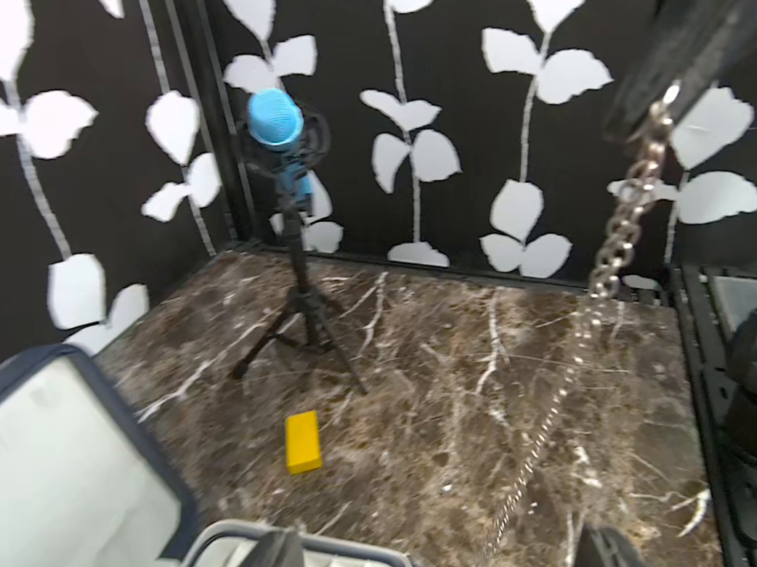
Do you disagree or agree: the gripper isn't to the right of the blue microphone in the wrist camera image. disagree
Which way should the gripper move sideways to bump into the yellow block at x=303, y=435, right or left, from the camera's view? left
